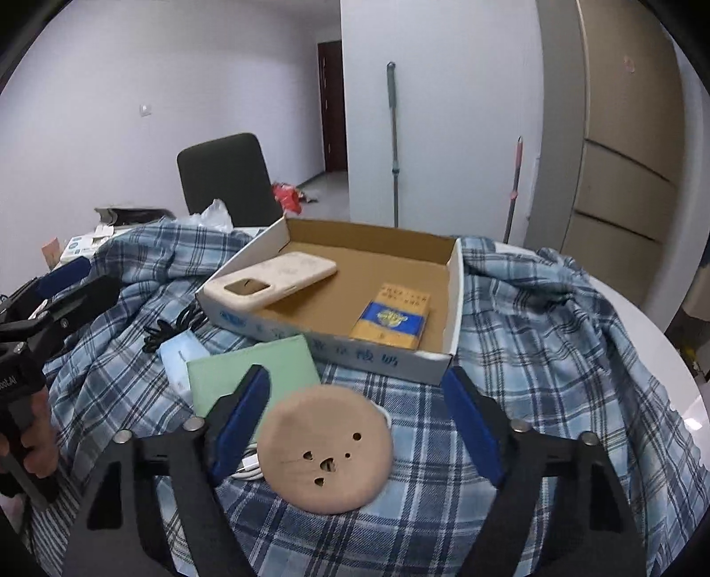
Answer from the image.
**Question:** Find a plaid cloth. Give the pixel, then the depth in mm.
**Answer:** (532, 310), 264 mm

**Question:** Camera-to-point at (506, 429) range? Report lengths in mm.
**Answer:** roughly 68 mm

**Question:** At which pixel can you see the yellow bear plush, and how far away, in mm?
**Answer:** no yellow bear plush visible

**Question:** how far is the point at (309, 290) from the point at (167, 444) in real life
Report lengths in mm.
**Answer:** roughly 246 mm

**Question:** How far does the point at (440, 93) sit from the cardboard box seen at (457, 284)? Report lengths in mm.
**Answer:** roughly 1169 mm

